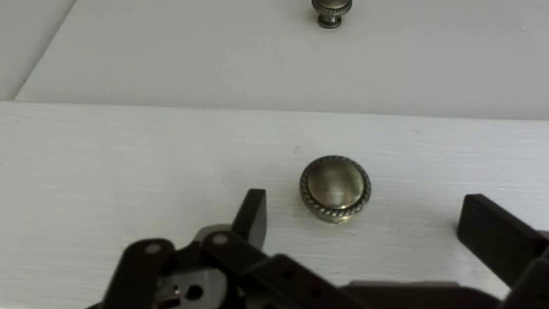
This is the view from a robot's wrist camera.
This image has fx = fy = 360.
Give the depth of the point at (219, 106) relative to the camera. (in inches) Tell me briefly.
Roughly 8.8 inches.

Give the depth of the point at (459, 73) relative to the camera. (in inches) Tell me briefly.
9.3 inches, roughly.

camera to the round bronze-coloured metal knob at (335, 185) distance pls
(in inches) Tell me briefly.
6.3 inches or so.

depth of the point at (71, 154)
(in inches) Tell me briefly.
Roughly 7.9 inches from the viewpoint.

